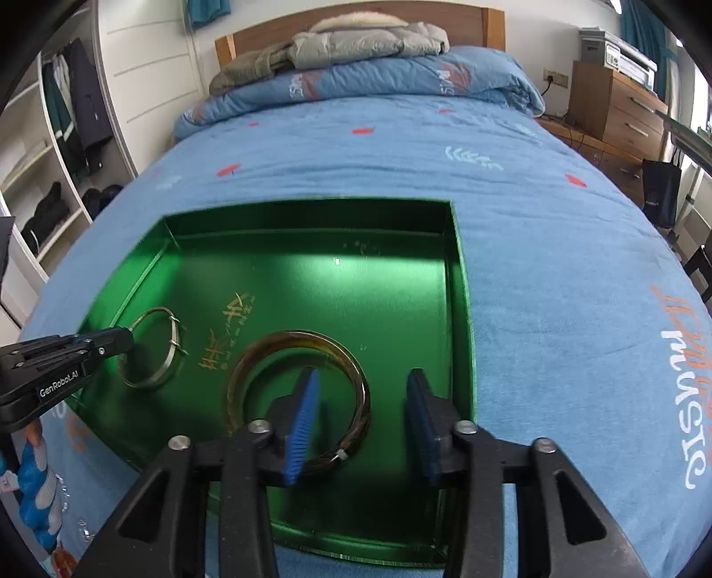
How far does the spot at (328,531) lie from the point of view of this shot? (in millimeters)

about 93 mm

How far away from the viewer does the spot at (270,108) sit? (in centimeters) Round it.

about 83 cm

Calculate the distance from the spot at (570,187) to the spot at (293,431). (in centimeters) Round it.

about 44 cm

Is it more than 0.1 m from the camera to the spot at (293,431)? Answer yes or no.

no

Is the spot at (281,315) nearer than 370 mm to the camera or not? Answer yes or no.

yes

